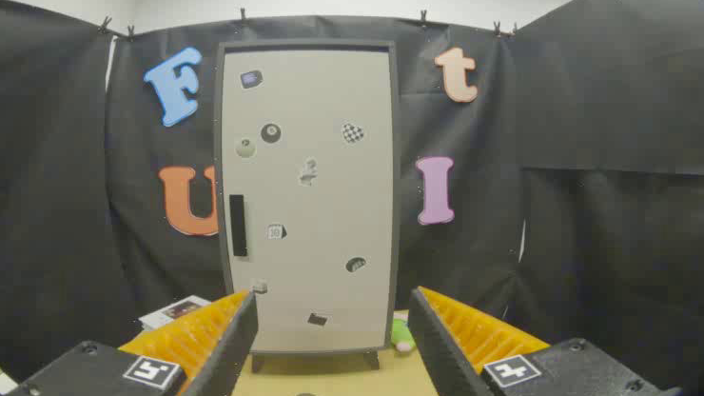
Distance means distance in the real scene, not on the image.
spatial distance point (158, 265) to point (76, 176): 21.9 inches
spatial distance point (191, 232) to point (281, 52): 35.6 inches
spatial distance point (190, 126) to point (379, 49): 33.5 inches
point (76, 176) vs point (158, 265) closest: Point (76, 176)
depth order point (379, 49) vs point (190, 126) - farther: Point (190, 126)
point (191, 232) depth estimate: 44.1 inches
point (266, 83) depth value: 23.1 inches
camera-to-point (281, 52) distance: 22.9 inches
